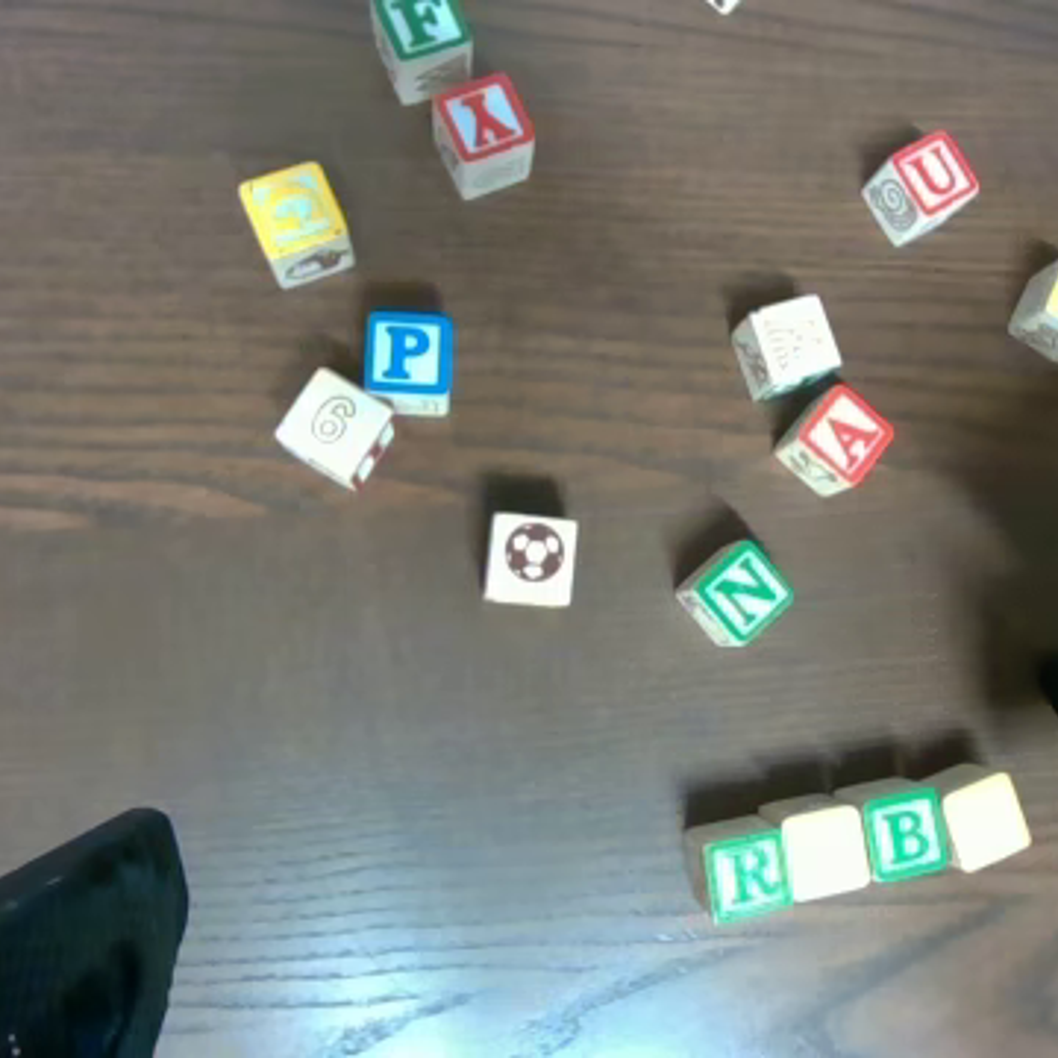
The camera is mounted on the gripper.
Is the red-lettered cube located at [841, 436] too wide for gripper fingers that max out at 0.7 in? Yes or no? Yes
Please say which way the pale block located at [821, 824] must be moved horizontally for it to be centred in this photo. Left
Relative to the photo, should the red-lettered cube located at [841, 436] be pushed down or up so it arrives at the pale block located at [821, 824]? Down
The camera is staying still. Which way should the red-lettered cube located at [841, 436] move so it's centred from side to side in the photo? Left
